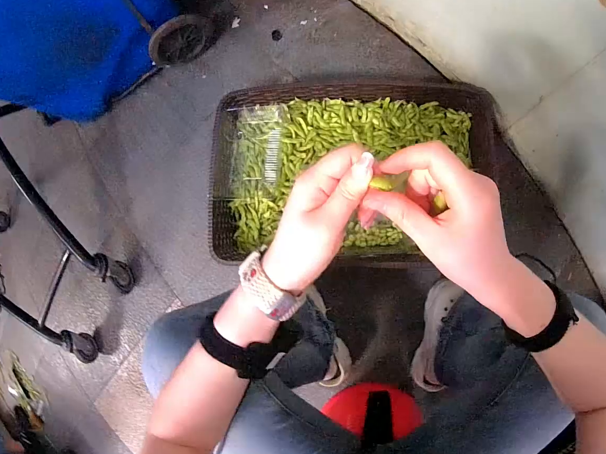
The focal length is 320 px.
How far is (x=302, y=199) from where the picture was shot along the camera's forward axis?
0.214m

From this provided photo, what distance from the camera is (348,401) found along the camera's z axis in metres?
0.669

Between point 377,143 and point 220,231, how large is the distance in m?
0.400

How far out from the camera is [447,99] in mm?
682

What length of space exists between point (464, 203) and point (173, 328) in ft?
0.967

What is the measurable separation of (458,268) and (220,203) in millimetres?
599

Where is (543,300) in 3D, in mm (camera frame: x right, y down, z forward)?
(174, 50, 184)

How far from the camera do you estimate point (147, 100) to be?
2.844ft

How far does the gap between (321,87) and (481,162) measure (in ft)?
1.401

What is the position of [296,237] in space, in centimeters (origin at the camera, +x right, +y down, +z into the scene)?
(-0.5, 0.7, 21.5)

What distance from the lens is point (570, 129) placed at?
0.467 m

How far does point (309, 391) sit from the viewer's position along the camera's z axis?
2.422 ft

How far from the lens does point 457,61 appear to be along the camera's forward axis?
2.086 feet

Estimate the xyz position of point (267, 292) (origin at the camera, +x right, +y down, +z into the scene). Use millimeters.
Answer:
(-26, 47, 231)

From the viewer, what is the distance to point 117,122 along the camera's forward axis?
88.5 cm

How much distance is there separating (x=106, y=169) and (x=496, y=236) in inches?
41.51

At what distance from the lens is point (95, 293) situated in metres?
0.885
